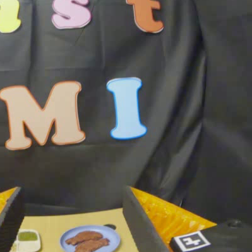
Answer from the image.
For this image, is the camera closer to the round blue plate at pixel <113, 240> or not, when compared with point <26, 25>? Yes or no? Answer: yes
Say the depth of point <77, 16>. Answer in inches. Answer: approximately 33.7 in
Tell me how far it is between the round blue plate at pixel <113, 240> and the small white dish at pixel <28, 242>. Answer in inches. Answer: approximately 11.3 in
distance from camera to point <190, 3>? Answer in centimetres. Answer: approximately 98.8 cm
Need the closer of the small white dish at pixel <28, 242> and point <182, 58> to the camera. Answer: the small white dish at pixel <28, 242>
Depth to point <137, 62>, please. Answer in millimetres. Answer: approximately 954 mm
